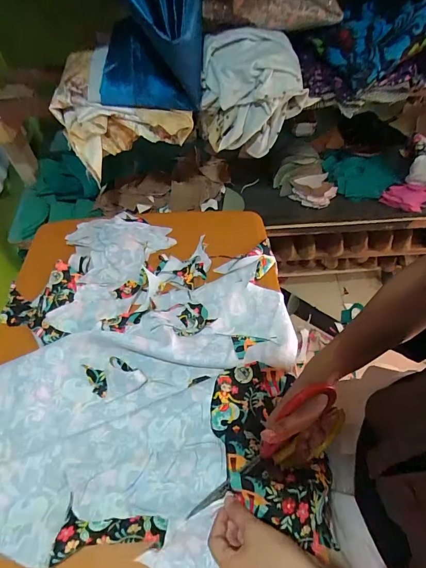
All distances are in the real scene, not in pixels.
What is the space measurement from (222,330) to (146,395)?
15.4 cm

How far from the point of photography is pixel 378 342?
40.8 centimetres

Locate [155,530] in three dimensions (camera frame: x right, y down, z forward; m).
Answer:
(-0.068, 0.292, 0.411)

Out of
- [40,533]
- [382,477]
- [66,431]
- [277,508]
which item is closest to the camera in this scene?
[382,477]

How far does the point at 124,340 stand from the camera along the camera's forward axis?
0.524m

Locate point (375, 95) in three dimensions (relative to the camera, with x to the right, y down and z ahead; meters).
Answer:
(0.300, -0.348, 0.640)

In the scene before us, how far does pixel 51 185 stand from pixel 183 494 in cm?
79.0

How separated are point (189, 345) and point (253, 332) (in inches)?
4.15

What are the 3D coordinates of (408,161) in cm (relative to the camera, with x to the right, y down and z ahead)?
(49.8, -31.3, 88.4)

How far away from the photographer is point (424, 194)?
817 millimetres

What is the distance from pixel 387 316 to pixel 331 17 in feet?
1.785

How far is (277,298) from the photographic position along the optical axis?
59.6 cm

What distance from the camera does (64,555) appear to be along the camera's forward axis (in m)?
0.391

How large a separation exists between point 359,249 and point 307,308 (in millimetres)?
366

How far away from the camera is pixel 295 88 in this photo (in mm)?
608

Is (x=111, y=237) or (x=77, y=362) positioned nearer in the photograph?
(x=77, y=362)

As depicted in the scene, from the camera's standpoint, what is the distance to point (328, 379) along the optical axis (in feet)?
1.344

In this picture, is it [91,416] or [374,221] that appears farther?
[374,221]

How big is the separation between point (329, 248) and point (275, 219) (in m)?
0.279

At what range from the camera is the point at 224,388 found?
1.690 feet

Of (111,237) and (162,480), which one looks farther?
(111,237)

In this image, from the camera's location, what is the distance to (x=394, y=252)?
1.047 m

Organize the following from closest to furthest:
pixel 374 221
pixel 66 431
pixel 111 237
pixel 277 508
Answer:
pixel 277 508 < pixel 66 431 < pixel 111 237 < pixel 374 221
